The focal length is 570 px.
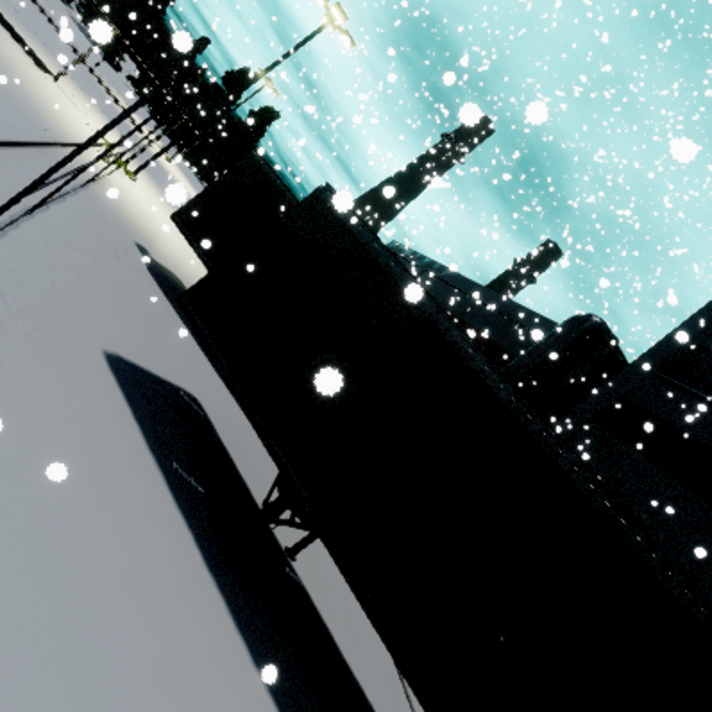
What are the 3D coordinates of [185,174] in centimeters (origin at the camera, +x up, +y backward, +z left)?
(1688, -5224, 1583)

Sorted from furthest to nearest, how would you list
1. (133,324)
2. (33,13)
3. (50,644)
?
(33,13), (133,324), (50,644)

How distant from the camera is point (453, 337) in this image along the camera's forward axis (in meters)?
7.07

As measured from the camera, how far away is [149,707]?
182 inches

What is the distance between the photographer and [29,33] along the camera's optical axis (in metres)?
23.0

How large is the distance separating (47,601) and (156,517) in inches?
88.7

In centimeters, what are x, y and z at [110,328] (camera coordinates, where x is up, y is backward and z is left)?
(48, -943, 406)

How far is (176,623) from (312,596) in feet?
13.0

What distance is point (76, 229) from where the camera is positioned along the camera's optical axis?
11015 millimetres

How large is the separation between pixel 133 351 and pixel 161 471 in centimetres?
288

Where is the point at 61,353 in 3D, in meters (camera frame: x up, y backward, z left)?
(0.05, -7.33, 3.77)

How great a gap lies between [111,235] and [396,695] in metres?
11.1

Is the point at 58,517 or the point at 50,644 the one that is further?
the point at 58,517

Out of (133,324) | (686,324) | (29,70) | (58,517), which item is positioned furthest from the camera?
(686,324)

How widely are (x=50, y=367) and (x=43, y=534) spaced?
2614 millimetres

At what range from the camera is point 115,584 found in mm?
5266

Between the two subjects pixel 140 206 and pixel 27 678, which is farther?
pixel 140 206

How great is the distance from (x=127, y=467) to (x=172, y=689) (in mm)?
2657

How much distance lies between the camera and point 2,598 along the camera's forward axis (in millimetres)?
4074

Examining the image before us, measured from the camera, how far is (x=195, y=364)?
41.1 ft

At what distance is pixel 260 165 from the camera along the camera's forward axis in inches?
572

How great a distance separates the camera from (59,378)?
6.86m
